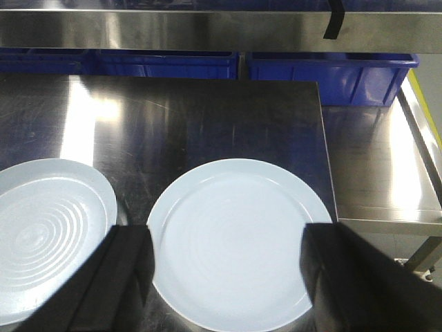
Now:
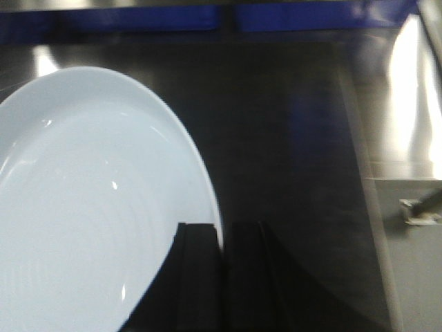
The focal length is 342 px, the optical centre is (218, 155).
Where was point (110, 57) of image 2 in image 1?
[148, 83]
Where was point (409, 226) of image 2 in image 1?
hidden
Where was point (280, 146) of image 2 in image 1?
[263, 134]
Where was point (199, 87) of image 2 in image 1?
[209, 101]
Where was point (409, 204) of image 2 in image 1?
[400, 261]
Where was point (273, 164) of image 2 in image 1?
[258, 144]
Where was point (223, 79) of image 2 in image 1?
[225, 96]
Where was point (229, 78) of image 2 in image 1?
[230, 96]
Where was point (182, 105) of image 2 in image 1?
[196, 110]
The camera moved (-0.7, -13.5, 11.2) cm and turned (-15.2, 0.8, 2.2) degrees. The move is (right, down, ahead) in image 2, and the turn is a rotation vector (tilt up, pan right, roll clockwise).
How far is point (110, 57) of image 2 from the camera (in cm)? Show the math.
Same point in image 1: (148, 83)
Lens distortion: small
Without the rotation = (148, 83) rotated by (15.2, -0.8, -2.2) degrees = (131, -17)
Parallax in y = -17 - 57 = -74 px
Pixels from centre = -17 - 155 = -172 px
Depth = (focal length * move down - pixels from centre * move ahead) / parallax = (342 * (-13.5) - (-172) * 11.2) / (-74) = (-4617 - (-1926.4)) / (-74) = -2690.6 / (-74) = 36.4 cm
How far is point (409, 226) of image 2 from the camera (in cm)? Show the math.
Same point in image 1: hidden, so can't triangulate
Estimated depth ~ 105.1 cm
